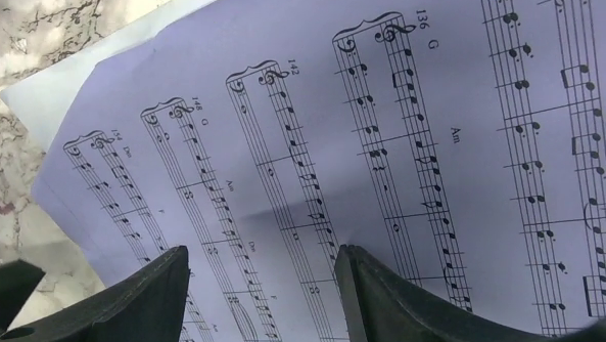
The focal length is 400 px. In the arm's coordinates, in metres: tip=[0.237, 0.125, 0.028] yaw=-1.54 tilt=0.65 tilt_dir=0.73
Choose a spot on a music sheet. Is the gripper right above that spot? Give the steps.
Music sheet: pixel (398, 107)
Where the gripper would land: (283, 240)
Gap right in the picture ~ 0.041 m
Gap up in the picture ~ 0.056 m
Picture right, in the arm's axes = (cos(yaw), sin(yaw)) = (cos(-1.54), sin(-1.54)) = (0.031, -1.000)
Picture up, in the arm's axes = (-sin(yaw), cos(yaw)) = (1.000, 0.031)
Move = gap right * picture right + gap up * picture up = 0.041 * (0.031, -1.000) + 0.056 * (1.000, 0.031) = (0.057, -0.039) m
Target = tip + move = (0.237, 0.125) + (0.057, -0.039) = (0.294, 0.086) m
Distance to move = sqrt(0.057**2 + (-0.039)**2) = 0.069 m
Lined up (within 0.02 m)? 0.069 >= 0.02, so no
